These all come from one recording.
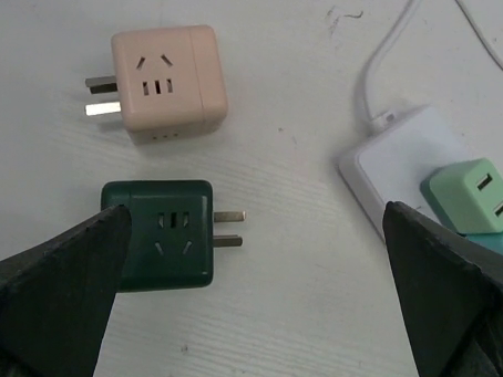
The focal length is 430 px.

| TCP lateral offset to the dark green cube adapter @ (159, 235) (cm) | 5 left |
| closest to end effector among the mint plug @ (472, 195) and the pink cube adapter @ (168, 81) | pink cube adapter |
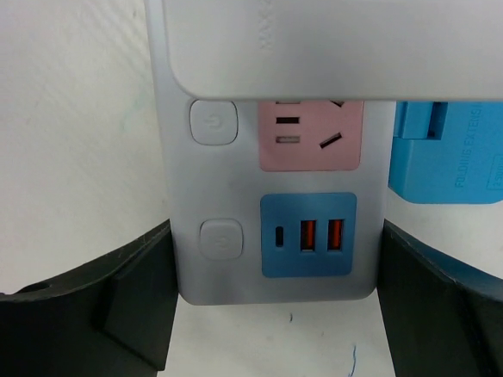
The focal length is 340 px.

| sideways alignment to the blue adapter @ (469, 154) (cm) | 7 right |
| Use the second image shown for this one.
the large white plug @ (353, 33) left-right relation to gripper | right |
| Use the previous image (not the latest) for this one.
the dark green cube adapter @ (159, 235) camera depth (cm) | 22 |
